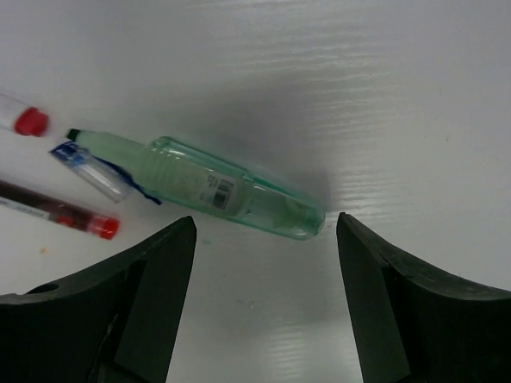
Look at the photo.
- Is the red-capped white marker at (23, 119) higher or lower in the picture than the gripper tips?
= higher
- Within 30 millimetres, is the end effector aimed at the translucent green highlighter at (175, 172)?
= no
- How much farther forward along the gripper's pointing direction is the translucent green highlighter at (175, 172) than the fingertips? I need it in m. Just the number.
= 0.018
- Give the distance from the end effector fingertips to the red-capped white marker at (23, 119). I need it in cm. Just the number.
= 11.1
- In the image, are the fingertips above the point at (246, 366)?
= yes
